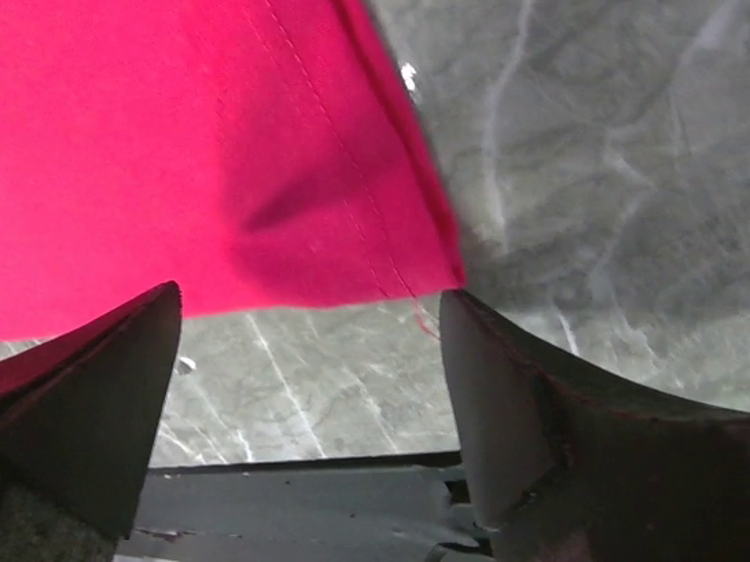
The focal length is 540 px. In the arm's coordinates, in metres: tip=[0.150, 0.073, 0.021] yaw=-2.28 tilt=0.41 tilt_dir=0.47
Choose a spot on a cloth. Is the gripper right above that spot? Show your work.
Cloth: pixel (133, 95)
Spot straight below the gripper: (324, 267)
Error right in the image ≈ -0.054 m
Error up in the image ≈ 0.046 m
Image right, in the arm's axes = (cos(yaw), sin(yaw)) = (cos(-2.28), sin(-2.28)) = (-0.651, -0.759)
Image up, in the arm's axes = (-sin(yaw), cos(yaw)) = (0.759, -0.651)
Move = error right × image right + error up × image up = -0.054 × (-0.651, -0.759) + 0.046 × (0.759, -0.651) = (0.070, 0.011) m
Target = tip + move = (0.150, 0.073) + (0.070, 0.011) = (0.220, 0.084) m
Length of the move = √(0.070² + 0.011²) = 0.071 m
Lined up (within 0.02 m)? 0.071 ≥ 0.02, so no
